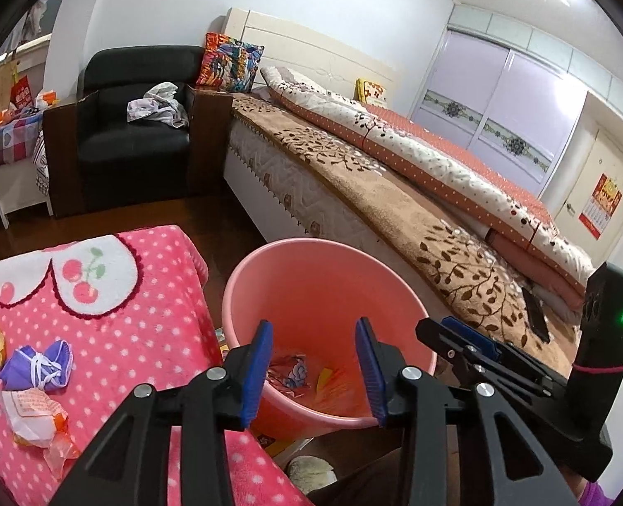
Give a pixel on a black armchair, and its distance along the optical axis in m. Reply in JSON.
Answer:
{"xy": [135, 139], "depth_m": 0.820}

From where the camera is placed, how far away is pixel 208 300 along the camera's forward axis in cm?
80.6

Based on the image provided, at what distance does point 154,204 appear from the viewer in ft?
3.450

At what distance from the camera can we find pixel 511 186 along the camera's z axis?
3.815 feet

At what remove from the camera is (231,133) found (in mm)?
1065

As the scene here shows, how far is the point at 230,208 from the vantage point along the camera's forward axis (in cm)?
120.9

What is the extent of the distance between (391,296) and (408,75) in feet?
9.280

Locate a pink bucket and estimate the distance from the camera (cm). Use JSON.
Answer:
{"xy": [267, 272], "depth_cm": 28.5}

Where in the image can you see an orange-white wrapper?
(32,414)

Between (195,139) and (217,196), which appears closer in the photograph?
(195,139)

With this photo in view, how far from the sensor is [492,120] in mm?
1845

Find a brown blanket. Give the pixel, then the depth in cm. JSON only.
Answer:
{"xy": [396, 219], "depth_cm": 51.5}

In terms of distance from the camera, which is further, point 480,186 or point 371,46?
point 371,46

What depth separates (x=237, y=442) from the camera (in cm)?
14.0

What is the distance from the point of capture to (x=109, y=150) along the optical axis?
2.462 feet

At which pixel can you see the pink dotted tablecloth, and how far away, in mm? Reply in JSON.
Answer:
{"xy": [118, 331], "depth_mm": 175}

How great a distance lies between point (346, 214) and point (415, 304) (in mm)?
356

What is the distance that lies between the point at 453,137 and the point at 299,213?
2.494 m

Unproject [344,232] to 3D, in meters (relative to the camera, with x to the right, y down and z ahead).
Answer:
(0.080, -0.049, 0.618)

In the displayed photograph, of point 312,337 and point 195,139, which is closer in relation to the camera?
point 312,337

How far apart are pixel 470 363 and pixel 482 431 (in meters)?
0.079

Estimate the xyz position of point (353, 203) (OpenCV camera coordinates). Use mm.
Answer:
(96, -113, 567)

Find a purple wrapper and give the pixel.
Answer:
(36, 366)
